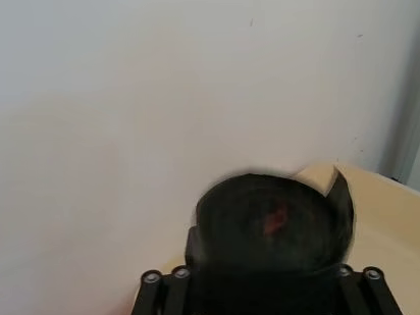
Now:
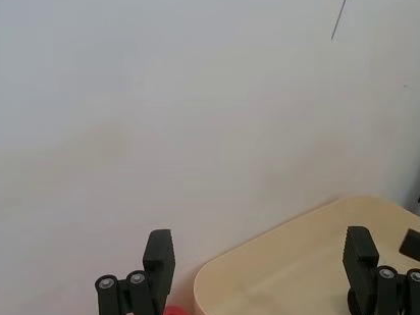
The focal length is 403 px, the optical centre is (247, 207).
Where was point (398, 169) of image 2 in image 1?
[366, 127]
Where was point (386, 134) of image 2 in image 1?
[347, 91]
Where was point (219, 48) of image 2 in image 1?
[103, 16]
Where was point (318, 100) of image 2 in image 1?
[256, 64]
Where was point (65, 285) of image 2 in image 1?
out of view
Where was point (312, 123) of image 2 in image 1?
[253, 92]
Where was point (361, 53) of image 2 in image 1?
[300, 2]
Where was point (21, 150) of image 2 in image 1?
out of view
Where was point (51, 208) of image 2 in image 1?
out of view
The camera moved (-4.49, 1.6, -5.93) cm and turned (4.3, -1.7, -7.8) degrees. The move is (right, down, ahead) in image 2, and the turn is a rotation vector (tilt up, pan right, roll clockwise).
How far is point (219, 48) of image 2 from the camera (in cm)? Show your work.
Match in image 1: (103, 16)
Lens distortion: small
With the camera's turn undone = (103, 16) rotated by (-4.3, 1.7, 7.8) degrees = (145, 37)
Parallax in x = 145 - 219 = -74 px
Pixels from centre = 145 - 247 = -102 px
Depth = (focal length * move right - pixels from centre * move ahead) / parallax = (403 * (-4.49) - (-102) * (-5.93)) / (-74) = (-1809.47 - 604.86) / (-74) = -2414.33 / (-74) = 32.6 cm
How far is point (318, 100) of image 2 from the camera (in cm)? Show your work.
Match in image 1: (256, 64)
Lens distortion: small
With the camera's turn undone = (256, 64) rotated by (-4.3, 1.7, 7.8) degrees = (284, 100)
Parallax in x = 284 - 318 = -34 px
Pixels from centre = 284 - 247 = 37 px
Depth = (focal length * move right - pixels from centre * move ahead) / parallax = (403 * (-4.49) - 37 * (-5.93)) / (-34) = (-1809.47 - (-219.41)) / (-34) = -1590.06 / (-34) = 46.8 cm
